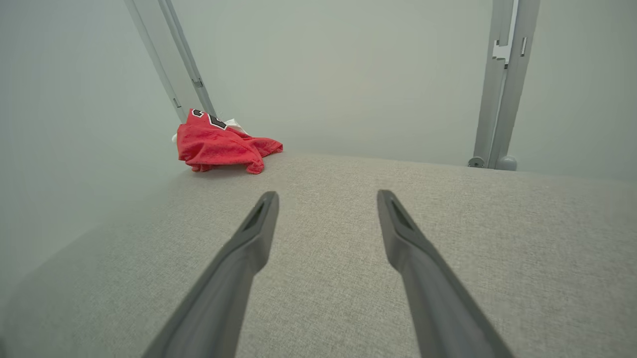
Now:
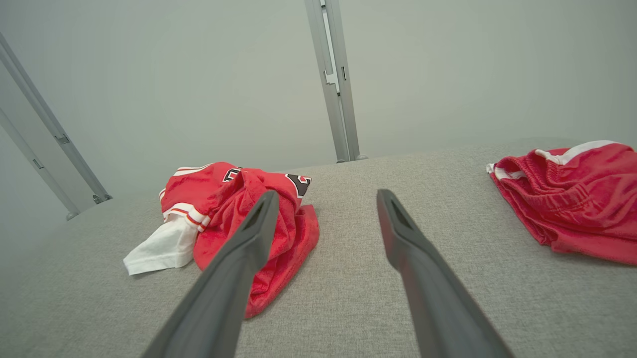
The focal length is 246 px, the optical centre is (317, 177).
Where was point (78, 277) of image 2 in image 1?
[208, 235]
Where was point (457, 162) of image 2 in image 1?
out of view
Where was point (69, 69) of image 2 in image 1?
[212, 15]
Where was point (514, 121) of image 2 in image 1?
out of view
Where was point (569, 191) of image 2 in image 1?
out of view
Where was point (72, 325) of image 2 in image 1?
hidden
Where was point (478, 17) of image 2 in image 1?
out of view
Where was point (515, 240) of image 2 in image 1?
out of view
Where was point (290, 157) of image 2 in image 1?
[413, 141]
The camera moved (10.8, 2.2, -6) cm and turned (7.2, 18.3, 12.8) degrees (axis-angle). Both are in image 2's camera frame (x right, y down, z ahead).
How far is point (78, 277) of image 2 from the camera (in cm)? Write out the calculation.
In image 1: (208, 235)
Lens distortion: too large to triangulate
Estimated depth ~ 31.9 cm
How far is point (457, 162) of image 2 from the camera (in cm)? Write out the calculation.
In image 1: out of view, so can't triangulate
Estimated depth ~ 37.9 cm
